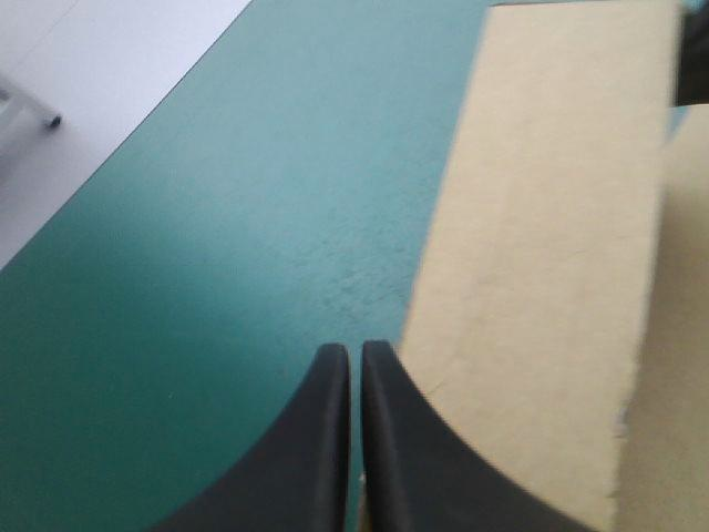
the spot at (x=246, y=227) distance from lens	0.518m
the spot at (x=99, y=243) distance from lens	0.556m
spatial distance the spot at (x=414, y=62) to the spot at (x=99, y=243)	0.363m
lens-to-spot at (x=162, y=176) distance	0.567m
